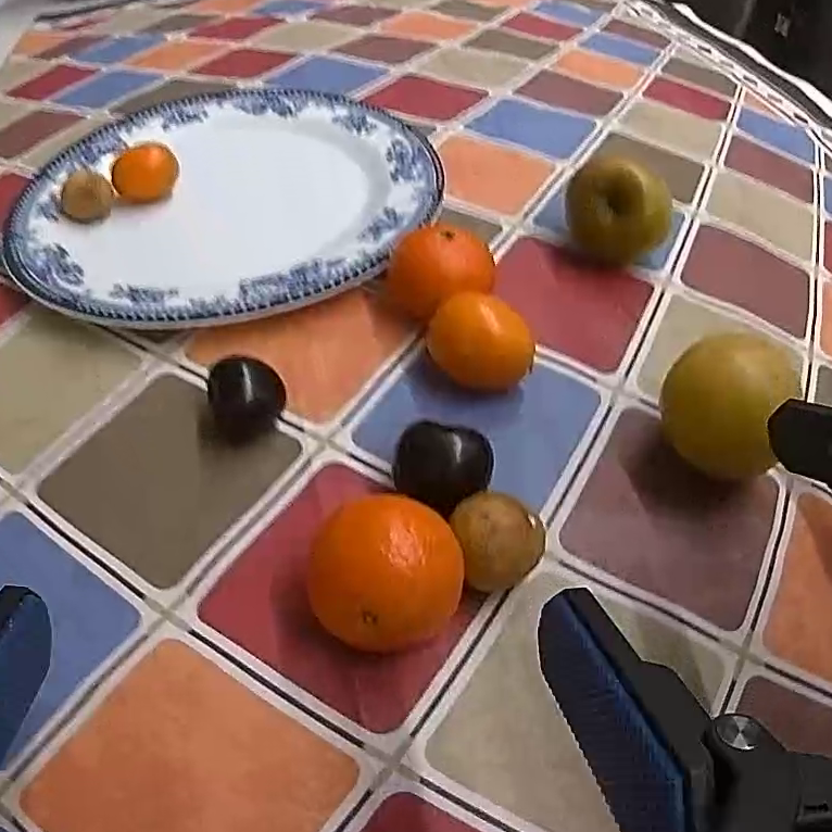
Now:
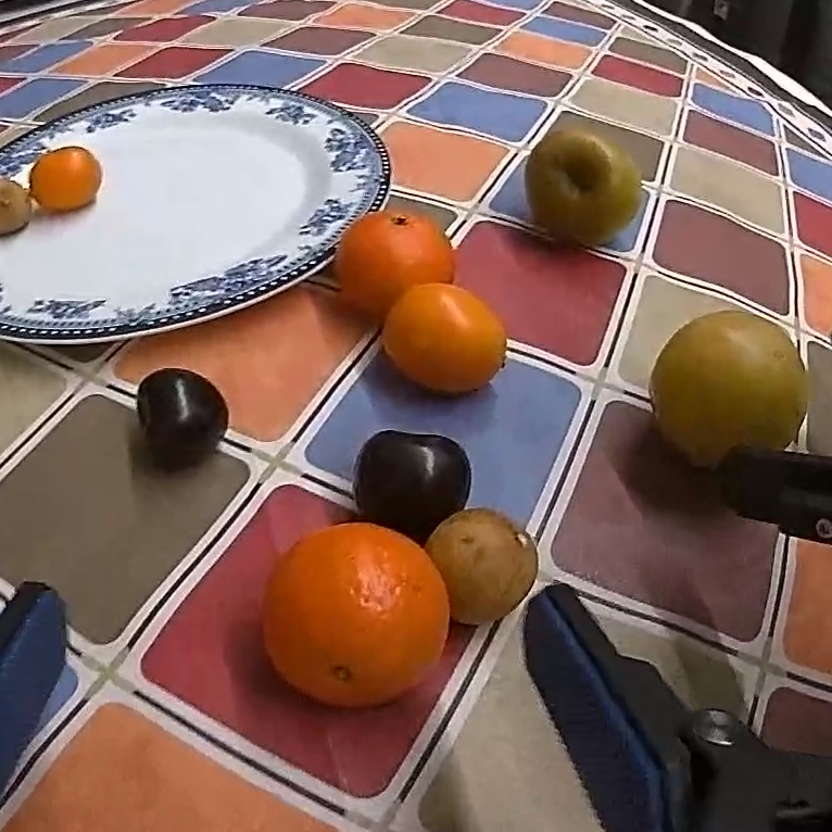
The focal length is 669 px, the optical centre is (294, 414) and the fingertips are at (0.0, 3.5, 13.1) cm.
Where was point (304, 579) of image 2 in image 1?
[343, 540]
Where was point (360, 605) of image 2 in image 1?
[389, 561]
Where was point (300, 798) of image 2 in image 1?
[325, 730]
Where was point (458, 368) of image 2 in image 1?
[491, 370]
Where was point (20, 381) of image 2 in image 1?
[99, 358]
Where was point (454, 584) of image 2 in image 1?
[470, 554]
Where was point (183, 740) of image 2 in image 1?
[228, 674]
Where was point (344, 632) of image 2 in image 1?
[375, 586]
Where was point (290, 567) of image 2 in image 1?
[332, 529]
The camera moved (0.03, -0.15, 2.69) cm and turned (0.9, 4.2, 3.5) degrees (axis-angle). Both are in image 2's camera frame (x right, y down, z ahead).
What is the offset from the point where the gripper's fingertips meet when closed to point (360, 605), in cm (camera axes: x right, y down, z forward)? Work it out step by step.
In image 1: (389, 561)
Lens distortion: small
Without the rotation = (389, 561) rotated by (-0.9, -4.2, -3.5) degrees = (349, 566)
Parallax in y = 566 - 605 = -39 px
Pixels from centre = 566 - 414 = 152 px
Depth = (focal length * move down - pixels from centre * move ahead) / parallax = (669 * (-0.15) - 152 * 2.69) / (-39) = (-100.35 - 408.88) / (-39) = -509.23 / (-39) = 13.1 cm
Right of the camera ≈ 1.3 cm
Down from the camera ≈ 3.9 cm
Offset = (right, down, depth) - fingertips = (1.3, 3.9, 13.1) - (0.0, 3.5, 13.1) = (1.3, 0.4, 0.0) cm
Between the fingers? yes
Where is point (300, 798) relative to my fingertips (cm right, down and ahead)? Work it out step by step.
In image 1: (325, 730)
Lens distortion: too large to triangulate
Estimated depth ≈ 13.0 cm
Right of the camera ≈ 0.1 cm
Down from the camera ≈ 8.5 cm
Offset = (right, down, depth) - fingertips = (0.1, 8.5, 13.0) - (0.0, 3.5, 13.1) = (0.1, 5.0, -0.1) cm
Between the fingers? no
